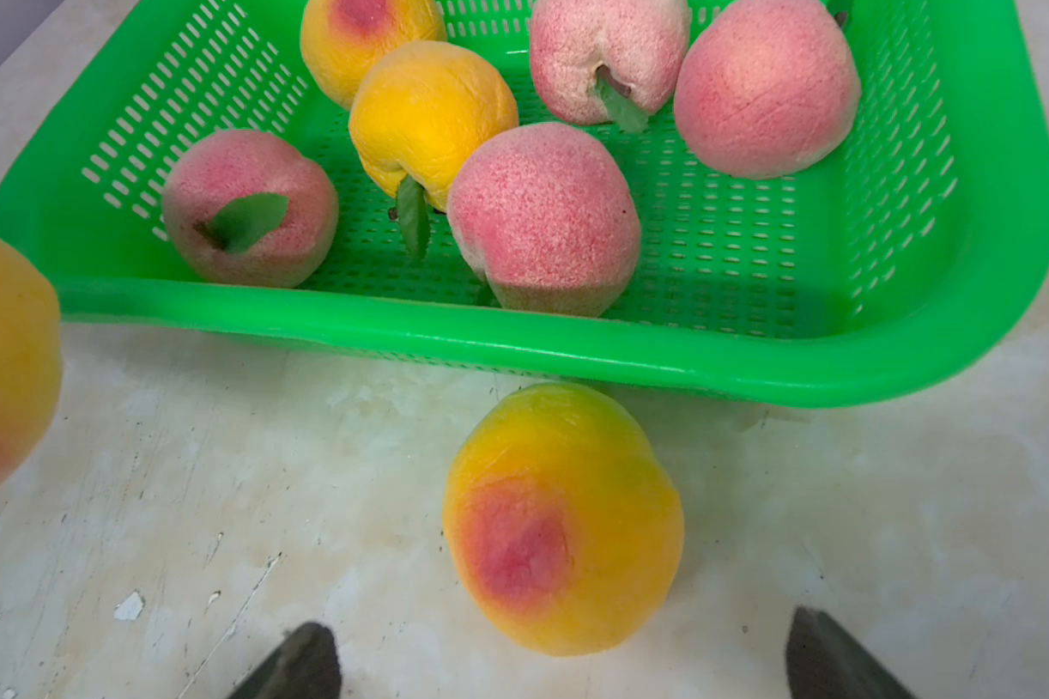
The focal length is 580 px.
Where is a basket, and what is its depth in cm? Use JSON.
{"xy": [1005, 227], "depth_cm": 14.6}
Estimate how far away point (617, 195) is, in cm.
22.0
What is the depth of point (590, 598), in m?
0.16
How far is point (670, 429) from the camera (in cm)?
23.5
